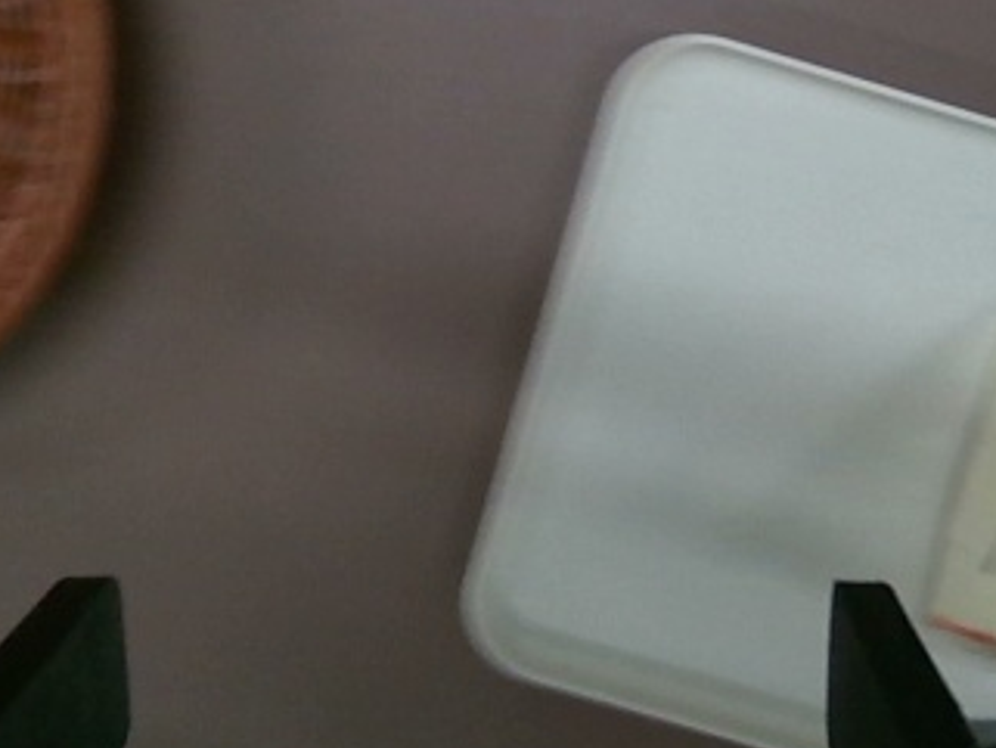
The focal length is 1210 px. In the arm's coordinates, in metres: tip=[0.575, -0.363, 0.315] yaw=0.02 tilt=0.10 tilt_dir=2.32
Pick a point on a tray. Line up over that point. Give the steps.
Tray: at (798, 252)
Going straight down, the gripper lands at: (592, 269)
Offset right in the image ≈ 0.080 m
Offset up in the image ≈ 0.005 m
Image right, in the arm's axes = (cos(yaw), sin(yaw)) = (cos(0.02), sin(0.02)) = (1.000, 0.020)
Image up, in the arm's axes = (-sin(yaw), cos(yaw)) = (-0.020, 1.000)
Move = offset right * image right + offset up * image up = 0.080 * (1.000, 0.020) + 0.005 * (-0.020, 1.000) = (0.080, 0.007) m
Goal = tip + move = (0.575, -0.363) + (0.080, 0.007) = (0.655, -0.356) m
Length of the move = sqrt(0.080^2 + 0.007^2) = 0.080 m
Already lined up (within 0.02 m)? 0.080 >= 0.02, so no
